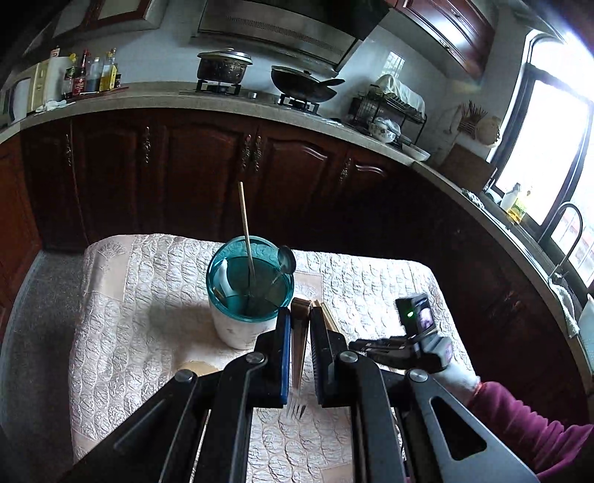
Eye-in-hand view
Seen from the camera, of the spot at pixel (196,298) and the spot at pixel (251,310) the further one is the spot at pixel (196,298).
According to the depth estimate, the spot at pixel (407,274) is 22.7 in from the camera.
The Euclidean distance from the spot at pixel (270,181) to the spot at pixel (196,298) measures 26.8 in.
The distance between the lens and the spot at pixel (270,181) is 36.5 in.
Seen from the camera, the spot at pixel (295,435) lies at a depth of 10.0 in.
